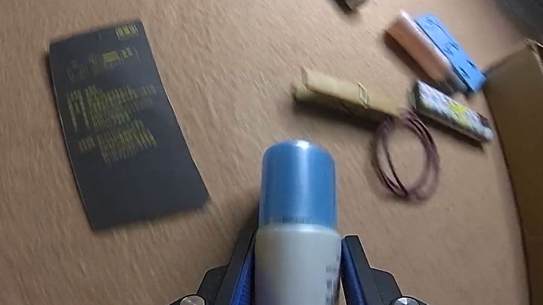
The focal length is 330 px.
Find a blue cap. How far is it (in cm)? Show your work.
Pixel: (299, 172)
Opposite edges: (297, 223), (300, 140)
Apparent span = sqrt((300 - 297)^2 + (223 - 140)^2) = 83 px
True span: about 2.8 cm
Depth = focal length * true span / apparent span = 330 * 2.8 / 83 = 11.1 cm
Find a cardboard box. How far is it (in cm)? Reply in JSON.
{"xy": [533, 91], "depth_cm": 20.5}
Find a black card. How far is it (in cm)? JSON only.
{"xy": [135, 170], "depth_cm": 11.7}
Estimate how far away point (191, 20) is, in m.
0.15
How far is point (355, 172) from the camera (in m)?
0.16
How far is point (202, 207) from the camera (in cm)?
12.5
